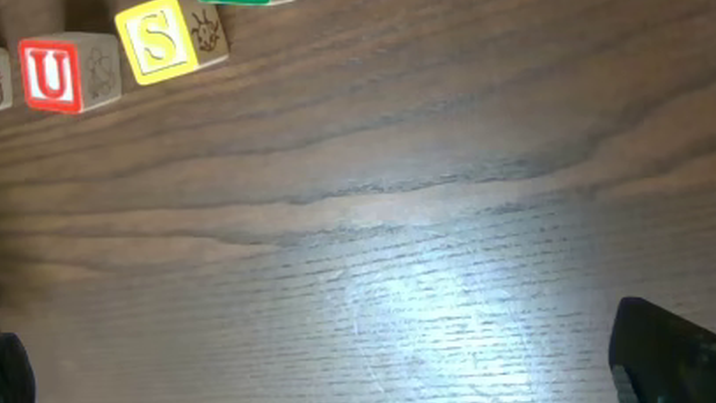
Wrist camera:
Query: Report the point-to-point distance between the spot at pixel (132, 372) and the spot at pixel (340, 294). [centimetres] Answer in a sentence.
Result: That's roughly 14.2 cm.
Query: Determine the distance from the spot at pixel (282, 363) to the spot at pixel (150, 62). [centimetres] Tell me briefly.
Result: roughly 16.5 cm
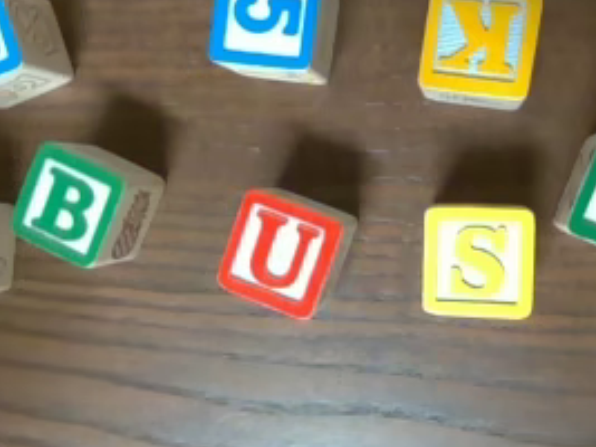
Query: Report the point-to-point distance between the spot at pixel (14, 83) and the spot at pixel (72, 238). [centimetres] Answer in a sentence.
Result: That's roughly 5.4 cm.
Query: Determine the distance from the spot at pixel (565, 5) to the spot at pixel (527, 421). [centimetres] Tell me briefly.
Result: roughly 13.0 cm
